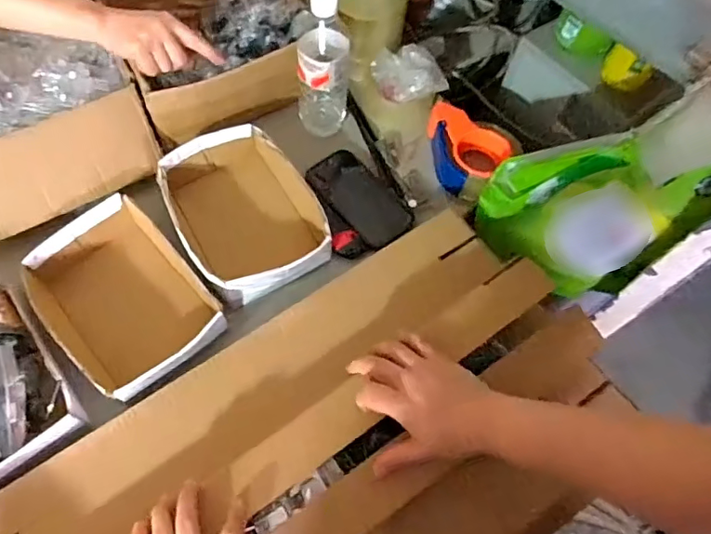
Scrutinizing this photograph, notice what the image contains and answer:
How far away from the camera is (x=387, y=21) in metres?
0.81

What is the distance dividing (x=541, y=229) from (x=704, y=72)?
0.32 metres

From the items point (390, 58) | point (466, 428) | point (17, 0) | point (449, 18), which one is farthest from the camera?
point (449, 18)

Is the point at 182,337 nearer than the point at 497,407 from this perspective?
No

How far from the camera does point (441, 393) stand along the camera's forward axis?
51.6 cm

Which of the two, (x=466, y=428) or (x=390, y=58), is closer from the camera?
(x=466, y=428)

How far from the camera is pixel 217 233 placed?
2.568ft

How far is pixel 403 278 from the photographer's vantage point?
67.3 centimetres

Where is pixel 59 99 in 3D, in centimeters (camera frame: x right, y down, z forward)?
(-41.3, -23.3, 67.8)

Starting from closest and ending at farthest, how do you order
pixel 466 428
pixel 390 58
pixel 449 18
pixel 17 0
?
1. pixel 466 428
2. pixel 17 0
3. pixel 390 58
4. pixel 449 18

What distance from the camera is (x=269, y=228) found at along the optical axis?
0.81 metres

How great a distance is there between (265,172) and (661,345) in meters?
1.02

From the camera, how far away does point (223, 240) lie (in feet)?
2.59

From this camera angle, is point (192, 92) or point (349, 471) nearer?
point (349, 471)

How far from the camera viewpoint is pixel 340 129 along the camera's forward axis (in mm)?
822

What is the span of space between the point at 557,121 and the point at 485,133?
193mm

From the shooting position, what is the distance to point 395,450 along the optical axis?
505mm

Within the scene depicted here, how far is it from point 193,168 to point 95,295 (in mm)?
224

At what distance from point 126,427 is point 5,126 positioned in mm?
446

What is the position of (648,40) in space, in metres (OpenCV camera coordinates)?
(0.286, -0.226, 0.555)

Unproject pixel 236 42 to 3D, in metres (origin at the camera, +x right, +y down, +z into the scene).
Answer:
(-0.177, -0.332, 0.748)

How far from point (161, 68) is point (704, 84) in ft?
2.01

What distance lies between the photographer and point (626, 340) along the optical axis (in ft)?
4.64
